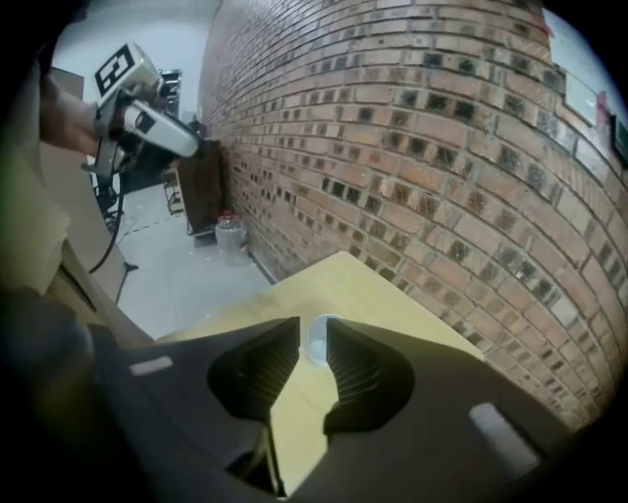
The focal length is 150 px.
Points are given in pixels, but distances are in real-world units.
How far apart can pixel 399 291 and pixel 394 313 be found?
0.311 feet

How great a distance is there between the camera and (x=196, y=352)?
4.6cm

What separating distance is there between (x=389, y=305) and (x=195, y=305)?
4.268ft

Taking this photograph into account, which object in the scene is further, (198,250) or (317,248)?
(198,250)

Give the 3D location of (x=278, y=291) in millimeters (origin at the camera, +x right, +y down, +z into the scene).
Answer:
(-89, 114, 354)

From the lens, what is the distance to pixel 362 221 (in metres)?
0.455

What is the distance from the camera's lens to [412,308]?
0.367 meters

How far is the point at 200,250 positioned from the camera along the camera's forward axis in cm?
138.7

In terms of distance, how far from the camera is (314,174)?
534 millimetres

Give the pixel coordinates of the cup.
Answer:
(319,338)

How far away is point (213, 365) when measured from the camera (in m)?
0.041

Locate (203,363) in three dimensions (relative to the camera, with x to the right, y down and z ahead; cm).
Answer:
(-4.3, 4.6, 4.0)

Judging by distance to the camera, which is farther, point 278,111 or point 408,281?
point 278,111

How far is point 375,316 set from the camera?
33.6 centimetres

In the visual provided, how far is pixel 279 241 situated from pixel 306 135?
1.978 feet

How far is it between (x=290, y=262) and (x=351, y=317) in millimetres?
602

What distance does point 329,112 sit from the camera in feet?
1.288

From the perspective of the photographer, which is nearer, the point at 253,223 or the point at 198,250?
the point at 253,223
